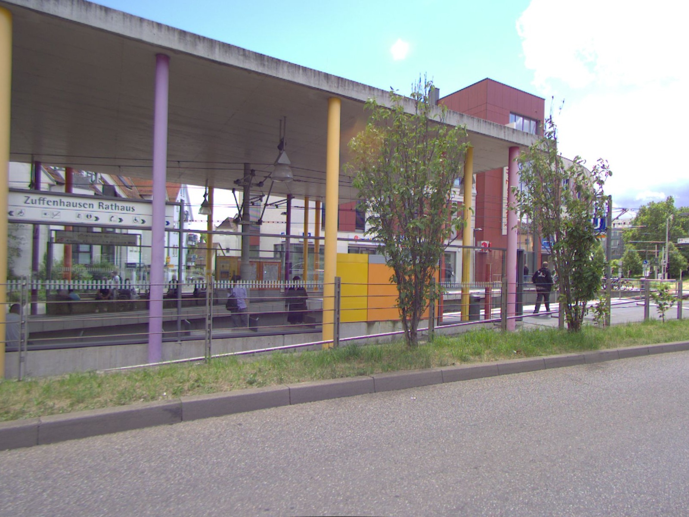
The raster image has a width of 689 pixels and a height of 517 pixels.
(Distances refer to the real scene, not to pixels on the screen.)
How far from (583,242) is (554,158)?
169 cm

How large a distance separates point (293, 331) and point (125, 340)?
933cm

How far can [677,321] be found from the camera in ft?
37.5

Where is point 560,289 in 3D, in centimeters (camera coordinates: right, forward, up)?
(429, 845, -59)

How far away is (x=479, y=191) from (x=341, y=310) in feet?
92.0

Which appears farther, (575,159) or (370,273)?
(370,273)

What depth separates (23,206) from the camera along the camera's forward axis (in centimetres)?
699

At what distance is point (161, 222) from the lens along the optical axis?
7971 millimetres

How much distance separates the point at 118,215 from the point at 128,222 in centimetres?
21

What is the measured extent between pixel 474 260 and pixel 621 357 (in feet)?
94.3

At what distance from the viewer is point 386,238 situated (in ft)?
20.7

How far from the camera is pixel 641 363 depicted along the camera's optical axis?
662 cm

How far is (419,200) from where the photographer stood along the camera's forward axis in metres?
6.23

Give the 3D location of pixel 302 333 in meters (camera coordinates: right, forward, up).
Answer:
(-0.94, 9.36, -1.60)

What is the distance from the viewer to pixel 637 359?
22.6ft

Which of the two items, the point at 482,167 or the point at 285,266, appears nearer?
the point at 482,167

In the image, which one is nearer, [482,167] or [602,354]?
[602,354]

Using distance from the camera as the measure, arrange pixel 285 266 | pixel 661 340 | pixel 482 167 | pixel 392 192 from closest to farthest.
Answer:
pixel 392 192 → pixel 661 340 → pixel 482 167 → pixel 285 266

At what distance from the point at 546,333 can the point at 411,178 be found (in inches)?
158

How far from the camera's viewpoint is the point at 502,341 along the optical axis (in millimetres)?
6621

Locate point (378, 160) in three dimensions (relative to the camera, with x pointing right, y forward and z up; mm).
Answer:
(535, 6632, 1475)

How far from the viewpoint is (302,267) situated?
871 inches

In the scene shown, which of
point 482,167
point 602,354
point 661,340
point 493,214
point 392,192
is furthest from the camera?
point 493,214
